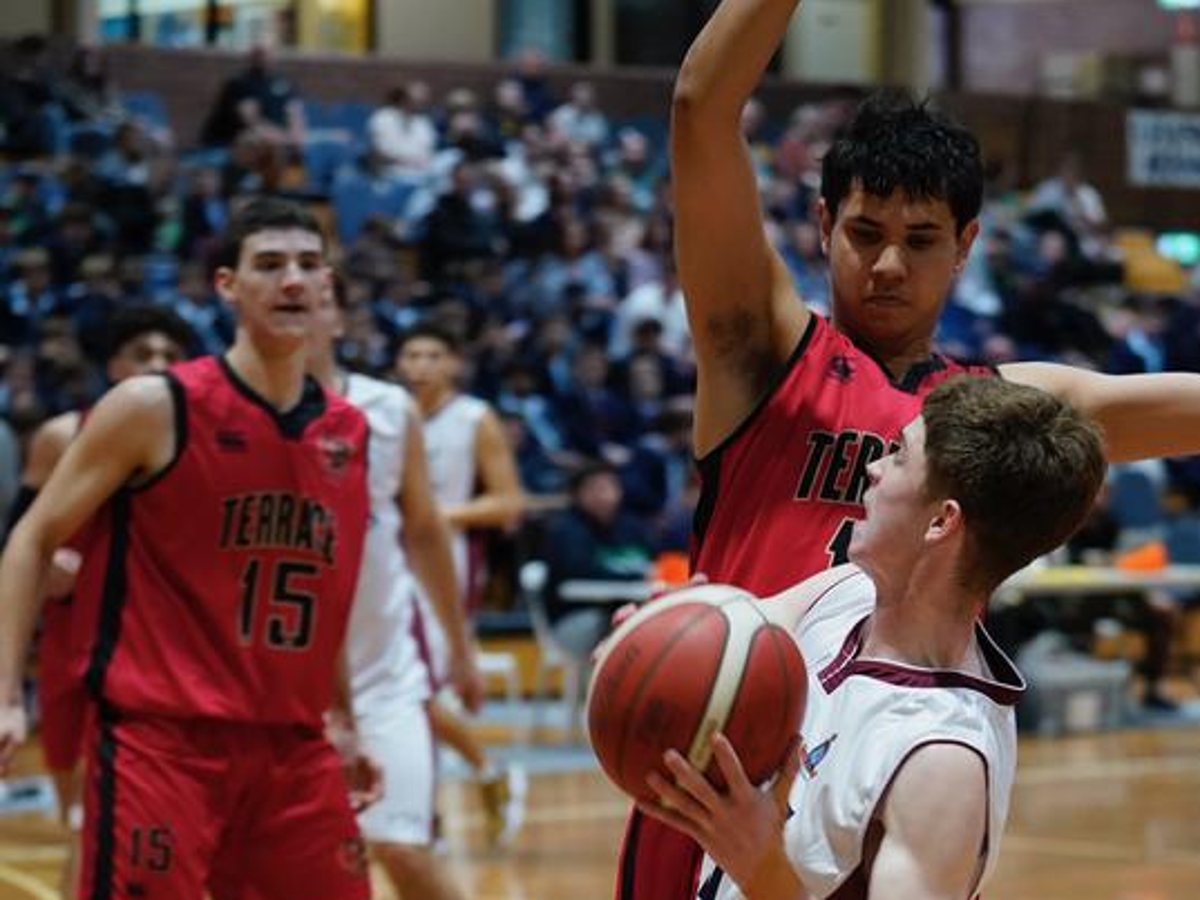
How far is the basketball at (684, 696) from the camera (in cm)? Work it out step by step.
Edge pixels: (646, 601), (646, 807)
Actual size ≈ 17.7 cm
Apparent size = 807 − 601 = 206 px
Focal length ≈ 3080 px
Distance = focal length × actual size ÷ apparent size = 3080 × 17.7 ÷ 206 = 264.6 cm
